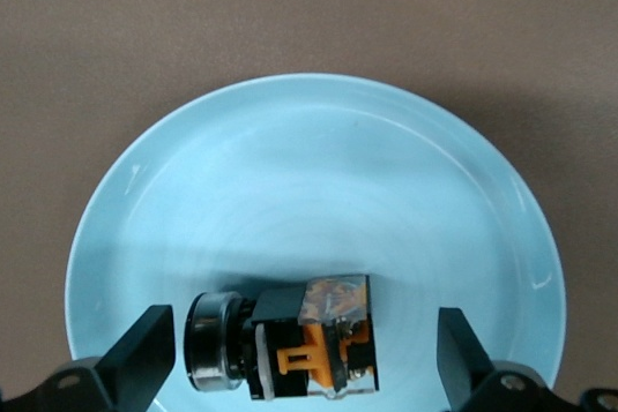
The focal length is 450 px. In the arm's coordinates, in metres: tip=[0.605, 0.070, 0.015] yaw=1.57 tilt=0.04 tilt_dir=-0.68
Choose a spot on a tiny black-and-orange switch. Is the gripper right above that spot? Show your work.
Tiny black-and-orange switch: at (307, 356)
Going straight down, the gripper lands at: (306, 332)
Gap right in the picture ≈ 0.002 m
Gap up in the picture ≈ -0.002 m
Picture right, in the arm's axes = (cos(yaw), sin(yaw)) = (cos(1.57), sin(1.57)) = (0.001, 1.000)
Picture up, in the arm's axes = (-sin(yaw), cos(yaw)) = (-1.000, 0.001)
Move = gap right * picture right + gap up * picture up = 0.002 * (0.001, 1.000) + (-0.002) * (-1.000, 0.001) = (0.002, 0.002) m
Target = tip + move = (0.605, 0.070) + (0.002, 0.002) = (0.607, 0.072) m
Distance to move = sqrt(0.002^2 + 0.002^2) = 0.003 m
Lined up (within 0.02 m)? 0.003 < 0.02, so yes
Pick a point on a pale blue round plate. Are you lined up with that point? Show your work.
Pale blue round plate: at (307, 171)
Going straight down, the gripper lands at: (306, 332)
Gap right in the picture ≈ 0.001 m
Gap up in the picture ≈ 0.058 m
Picture right, in the arm's axes = (cos(yaw), sin(yaw)) = (cos(1.57), sin(1.57)) = (0.001, 1.000)
Picture up, in the arm's axes = (-sin(yaw), cos(yaw)) = (-1.000, 0.001)
Move = gap right * picture right + gap up * picture up = 0.001 * (0.001, 1.000) + 0.058 * (-1.000, 0.001) = (-0.058, 0.001) m
Target = tip + move = (0.605, 0.070) + (-0.058, 0.001) = (0.547, 0.071) m
Distance to move = sqrt((-0.058)^2 + 0.001^2) = 0.058 m
Lined up (within 0.02 m)? 0.058 >= 0.02, so no
